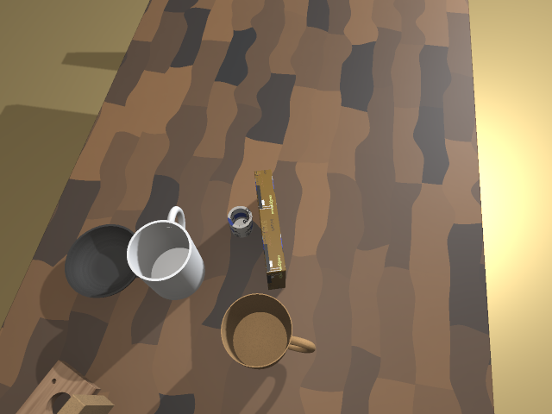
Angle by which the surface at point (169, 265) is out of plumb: 90 deg
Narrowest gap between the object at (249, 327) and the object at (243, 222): 11 cm
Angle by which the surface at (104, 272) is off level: 0 deg
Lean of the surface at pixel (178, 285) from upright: 0 deg
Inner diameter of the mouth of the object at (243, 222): 3 cm
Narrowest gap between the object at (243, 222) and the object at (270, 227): 1 cm
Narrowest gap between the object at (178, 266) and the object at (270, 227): 9 cm
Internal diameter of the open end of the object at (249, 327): 8 cm
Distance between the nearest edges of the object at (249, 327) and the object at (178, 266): 7 cm
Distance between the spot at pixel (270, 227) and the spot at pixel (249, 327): 14 cm
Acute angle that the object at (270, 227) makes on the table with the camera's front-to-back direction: 6 deg
